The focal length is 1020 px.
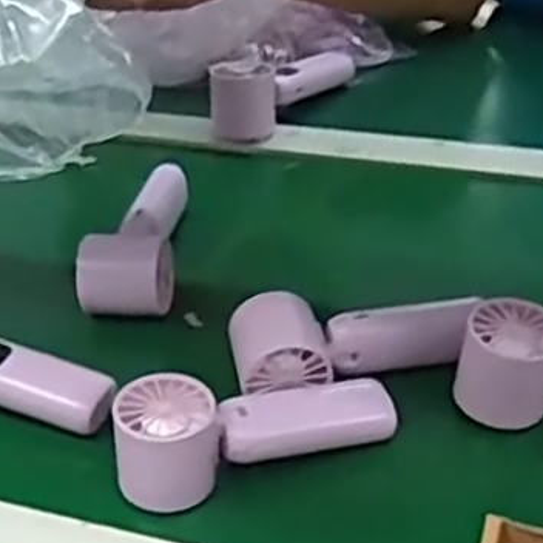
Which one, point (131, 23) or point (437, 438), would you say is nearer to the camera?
point (437, 438)

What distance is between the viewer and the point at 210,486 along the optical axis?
0.555 m

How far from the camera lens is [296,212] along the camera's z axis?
4.149ft

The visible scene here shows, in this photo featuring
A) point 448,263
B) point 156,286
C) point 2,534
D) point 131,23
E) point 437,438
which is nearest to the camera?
point 2,534

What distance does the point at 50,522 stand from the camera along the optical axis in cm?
54.0

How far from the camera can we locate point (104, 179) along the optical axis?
1.103 meters

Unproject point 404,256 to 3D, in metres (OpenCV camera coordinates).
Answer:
(0.162, -0.017, 1.246)

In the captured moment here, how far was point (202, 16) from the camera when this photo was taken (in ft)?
3.141

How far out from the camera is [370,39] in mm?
989

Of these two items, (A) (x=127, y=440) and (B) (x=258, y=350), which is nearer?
(A) (x=127, y=440)

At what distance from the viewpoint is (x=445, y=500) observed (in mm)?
588

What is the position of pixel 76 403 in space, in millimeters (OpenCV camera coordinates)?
(-115, 78, 597)

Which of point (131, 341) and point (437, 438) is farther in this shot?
point (131, 341)

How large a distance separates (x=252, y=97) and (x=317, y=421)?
1.230 ft

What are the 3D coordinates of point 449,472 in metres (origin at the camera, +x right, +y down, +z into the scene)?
(0.104, 0.117, 0.593)

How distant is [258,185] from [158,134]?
0.387 m

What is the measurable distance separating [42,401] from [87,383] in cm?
2.9

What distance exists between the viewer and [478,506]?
0.592 metres

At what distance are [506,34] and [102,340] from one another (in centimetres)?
57.8

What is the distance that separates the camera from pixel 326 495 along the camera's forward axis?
58.2 cm

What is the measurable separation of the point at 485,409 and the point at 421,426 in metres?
0.037

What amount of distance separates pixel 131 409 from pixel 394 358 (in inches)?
6.51

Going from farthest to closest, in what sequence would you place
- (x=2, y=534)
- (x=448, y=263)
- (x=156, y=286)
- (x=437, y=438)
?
(x=448, y=263)
(x=156, y=286)
(x=437, y=438)
(x=2, y=534)
